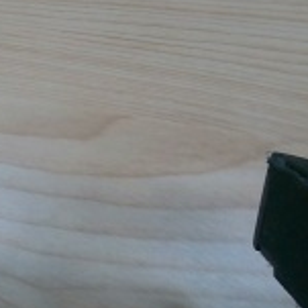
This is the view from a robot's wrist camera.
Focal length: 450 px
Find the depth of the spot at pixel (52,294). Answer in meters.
I'd estimate 0.120m.

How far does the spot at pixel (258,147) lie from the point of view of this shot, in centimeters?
Roughly 16.2cm.

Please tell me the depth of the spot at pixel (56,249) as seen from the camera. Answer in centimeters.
That's 12.8cm.

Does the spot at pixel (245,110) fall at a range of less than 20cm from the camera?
Yes

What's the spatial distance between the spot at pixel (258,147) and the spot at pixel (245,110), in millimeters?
roughly 16mm

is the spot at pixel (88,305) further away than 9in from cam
No

